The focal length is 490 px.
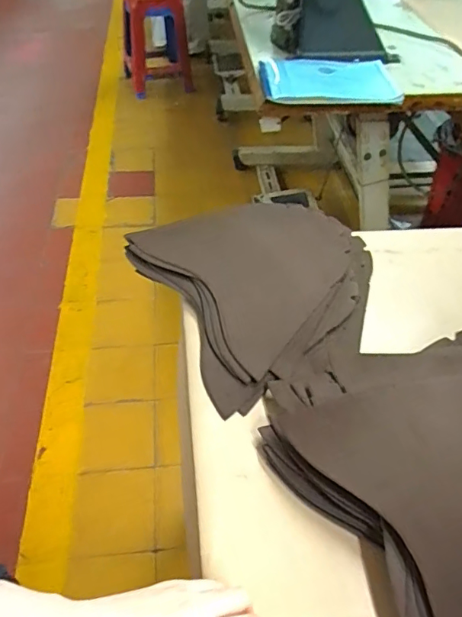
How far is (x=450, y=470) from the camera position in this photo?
0.388 m

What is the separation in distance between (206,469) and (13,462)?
3.383 feet

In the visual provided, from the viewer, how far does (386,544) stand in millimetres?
379

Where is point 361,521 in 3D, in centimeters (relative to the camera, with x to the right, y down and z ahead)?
(10.6, 17.2, 39.5)

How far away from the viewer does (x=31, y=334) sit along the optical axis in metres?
1.512

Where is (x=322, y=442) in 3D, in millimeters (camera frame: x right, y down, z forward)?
(80, 116, 423)

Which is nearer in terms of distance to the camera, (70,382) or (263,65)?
(263,65)

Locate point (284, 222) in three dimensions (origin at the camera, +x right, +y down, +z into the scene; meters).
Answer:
(0.068, -0.109, 0.617)

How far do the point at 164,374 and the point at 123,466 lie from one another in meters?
0.332

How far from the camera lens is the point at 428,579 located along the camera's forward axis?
0.357 meters

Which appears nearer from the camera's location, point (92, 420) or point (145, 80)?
point (92, 420)

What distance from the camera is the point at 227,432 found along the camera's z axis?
46.5 centimetres

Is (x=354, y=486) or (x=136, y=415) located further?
(x=136, y=415)

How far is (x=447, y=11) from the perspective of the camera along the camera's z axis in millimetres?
1307

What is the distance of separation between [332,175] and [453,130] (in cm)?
44.2

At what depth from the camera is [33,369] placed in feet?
4.694

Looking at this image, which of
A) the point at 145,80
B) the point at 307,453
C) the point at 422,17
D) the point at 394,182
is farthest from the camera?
the point at 145,80

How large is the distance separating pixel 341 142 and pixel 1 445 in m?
1.355

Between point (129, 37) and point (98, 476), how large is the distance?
6.350 ft

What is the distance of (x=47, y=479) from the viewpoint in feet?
3.889

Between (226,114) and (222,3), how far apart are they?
866mm

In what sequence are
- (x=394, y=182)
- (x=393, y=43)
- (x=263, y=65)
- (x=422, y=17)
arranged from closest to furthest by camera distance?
(x=263, y=65) < (x=393, y=43) < (x=422, y=17) < (x=394, y=182)

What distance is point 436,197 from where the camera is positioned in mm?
1646
